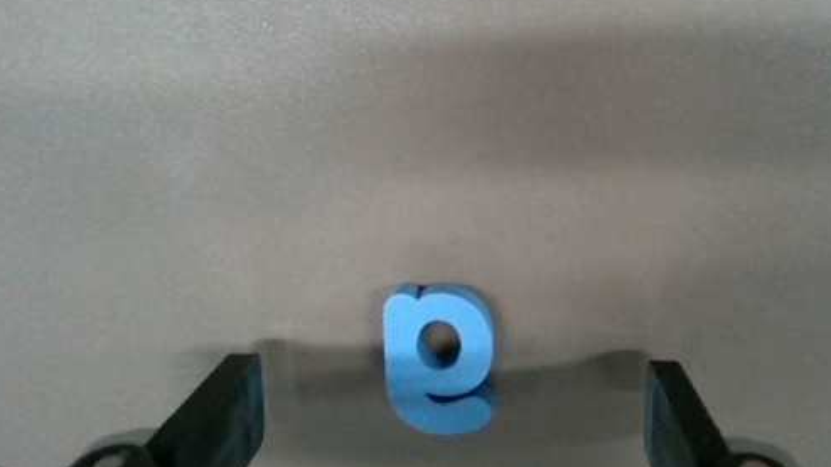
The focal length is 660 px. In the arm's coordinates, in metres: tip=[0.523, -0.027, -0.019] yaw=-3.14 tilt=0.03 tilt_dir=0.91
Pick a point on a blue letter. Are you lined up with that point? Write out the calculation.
Blue letter: pixel (440, 393)
Spot straight below the gripper: (454, 390)
Offset right in the picture ≈ -0.001 m
Offset up in the picture ≈ 0.009 m
Picture right, in the arm's axes = (cos(yaw), sin(yaw)) = (cos(-3.14), sin(-3.14)) = (-1.000, -0.002)
Picture up, in the arm's axes = (-sin(yaw), cos(yaw)) = (0.002, -1.000)
Move = offset right · picture right + offset up · picture up = -0.001 · (-1.000, -0.002) + 0.009 · (0.002, -1.000) = (0.001, -0.009) m
Goal = tip + move = (0.523, -0.027) + (0.001, -0.009) = (0.524, -0.036) m
Length of the move = √(0.001² + (-0.009)²) = 0.009 m
Lined up (within 0.02 m)? 0.009 < 0.02, so yes
